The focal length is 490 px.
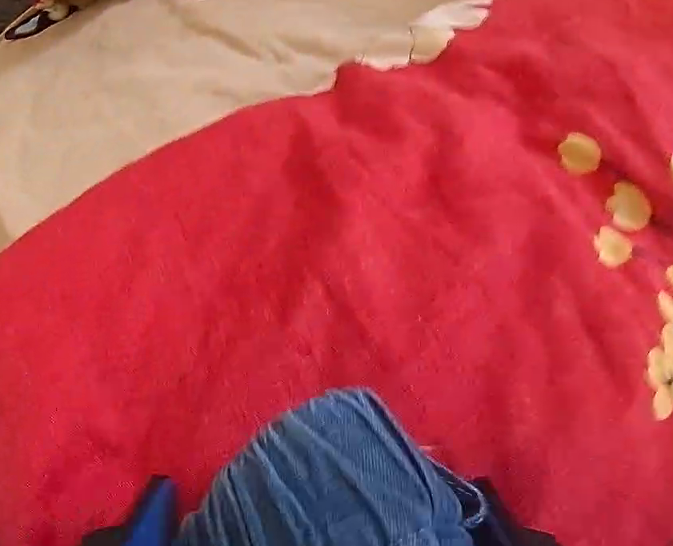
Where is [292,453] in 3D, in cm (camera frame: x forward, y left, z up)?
(7.9, 0.7, -3.0)

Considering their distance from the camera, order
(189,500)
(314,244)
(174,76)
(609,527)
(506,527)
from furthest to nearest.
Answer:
(174,76) → (314,244) → (189,500) → (609,527) → (506,527)

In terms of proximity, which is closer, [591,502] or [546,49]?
[591,502]

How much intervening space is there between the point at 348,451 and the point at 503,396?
0.062 metres

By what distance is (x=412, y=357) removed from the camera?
135mm

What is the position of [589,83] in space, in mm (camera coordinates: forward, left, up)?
(179, -106, 85)

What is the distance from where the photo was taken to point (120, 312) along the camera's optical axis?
0.162 m

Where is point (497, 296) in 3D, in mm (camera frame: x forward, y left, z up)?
(141, -48, -6)

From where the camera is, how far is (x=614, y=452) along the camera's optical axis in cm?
11.1

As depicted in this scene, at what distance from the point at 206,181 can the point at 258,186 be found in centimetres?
2.4

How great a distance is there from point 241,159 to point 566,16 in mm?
176

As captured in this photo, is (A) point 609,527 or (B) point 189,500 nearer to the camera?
(A) point 609,527

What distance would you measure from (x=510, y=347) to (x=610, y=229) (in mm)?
60

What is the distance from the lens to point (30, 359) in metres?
0.152

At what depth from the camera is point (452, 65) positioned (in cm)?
20.5

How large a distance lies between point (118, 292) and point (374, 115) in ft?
0.394

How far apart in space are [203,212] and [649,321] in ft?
0.523

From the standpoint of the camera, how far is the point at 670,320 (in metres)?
0.129

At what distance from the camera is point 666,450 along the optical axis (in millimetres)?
108

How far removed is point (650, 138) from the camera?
15.9cm

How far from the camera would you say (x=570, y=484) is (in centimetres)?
10.9

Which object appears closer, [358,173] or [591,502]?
[591,502]

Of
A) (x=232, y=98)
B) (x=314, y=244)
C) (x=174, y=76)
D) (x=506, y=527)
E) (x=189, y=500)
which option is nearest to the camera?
(x=506, y=527)
